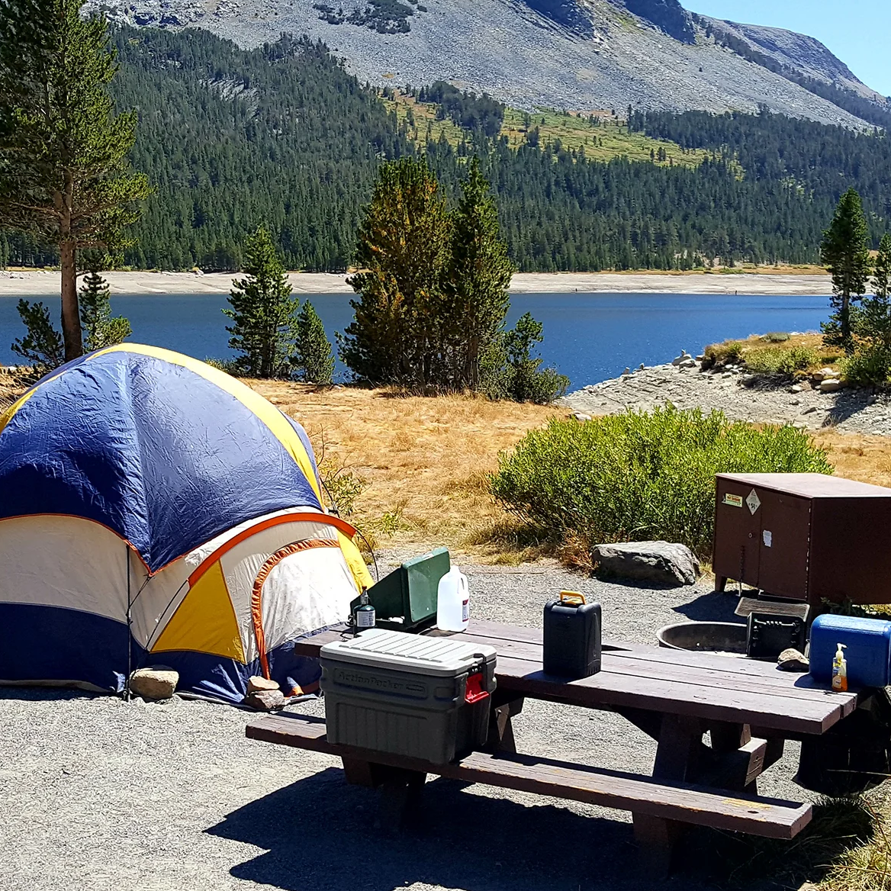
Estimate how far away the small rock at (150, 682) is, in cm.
801.6
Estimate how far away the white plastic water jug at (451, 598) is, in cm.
649.2
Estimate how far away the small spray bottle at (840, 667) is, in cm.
585.9
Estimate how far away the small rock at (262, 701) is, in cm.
793.0
